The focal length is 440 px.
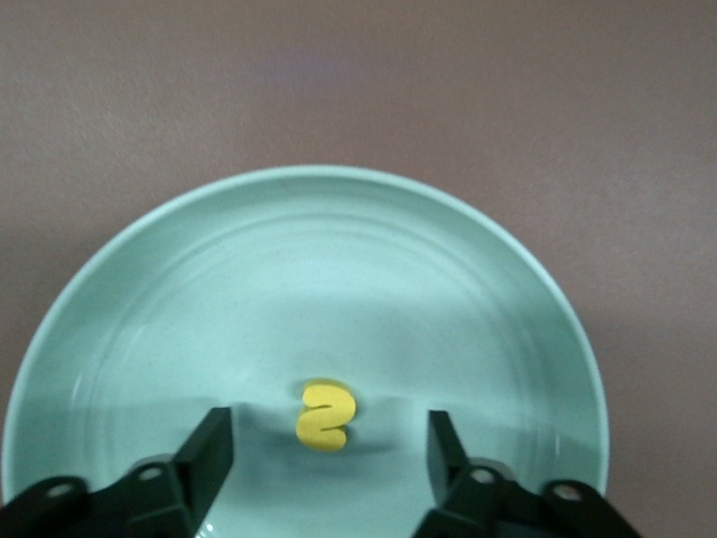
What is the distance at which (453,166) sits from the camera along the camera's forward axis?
165 millimetres

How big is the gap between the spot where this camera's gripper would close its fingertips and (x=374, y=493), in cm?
3.1

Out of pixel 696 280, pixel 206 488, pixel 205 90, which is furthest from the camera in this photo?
pixel 696 280

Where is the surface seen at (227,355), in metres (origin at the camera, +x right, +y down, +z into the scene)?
(-0.049, 0.031, 0.158)

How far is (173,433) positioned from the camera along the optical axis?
15.8 centimetres

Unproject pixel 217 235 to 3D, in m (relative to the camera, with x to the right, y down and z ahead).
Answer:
(-0.048, -0.012, 0.146)

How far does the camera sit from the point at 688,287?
0.577ft

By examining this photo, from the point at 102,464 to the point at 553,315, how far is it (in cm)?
16.6

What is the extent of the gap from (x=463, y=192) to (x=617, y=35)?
8.6 centimetres

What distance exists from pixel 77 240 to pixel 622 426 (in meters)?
0.23

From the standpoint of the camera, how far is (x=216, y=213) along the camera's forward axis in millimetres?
139

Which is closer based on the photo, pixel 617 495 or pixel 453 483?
pixel 453 483

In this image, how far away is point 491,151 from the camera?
16.5cm

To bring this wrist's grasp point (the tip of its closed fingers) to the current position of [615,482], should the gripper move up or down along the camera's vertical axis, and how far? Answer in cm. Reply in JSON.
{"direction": "down", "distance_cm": 2.9}

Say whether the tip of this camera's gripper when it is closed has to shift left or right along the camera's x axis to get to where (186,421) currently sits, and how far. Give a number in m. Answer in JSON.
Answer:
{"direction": "left", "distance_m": 0.053}

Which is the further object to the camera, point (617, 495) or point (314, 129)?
point (617, 495)

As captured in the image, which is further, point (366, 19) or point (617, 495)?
point (617, 495)

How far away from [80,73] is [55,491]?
0.443 ft

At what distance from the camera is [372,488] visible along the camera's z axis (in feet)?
0.55

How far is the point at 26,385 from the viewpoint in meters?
0.13

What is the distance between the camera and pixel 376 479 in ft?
0.55

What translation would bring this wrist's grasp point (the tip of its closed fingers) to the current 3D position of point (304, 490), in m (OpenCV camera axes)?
(-0.011, 0.024, 0.001)

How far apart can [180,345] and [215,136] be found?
0.08 meters

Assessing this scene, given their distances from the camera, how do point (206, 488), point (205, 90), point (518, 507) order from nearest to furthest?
point (518, 507) → point (206, 488) → point (205, 90)

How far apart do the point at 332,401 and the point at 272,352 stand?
2.8cm

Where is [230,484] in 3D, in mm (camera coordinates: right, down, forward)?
(-49, 81, 162)

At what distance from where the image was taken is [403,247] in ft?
0.51
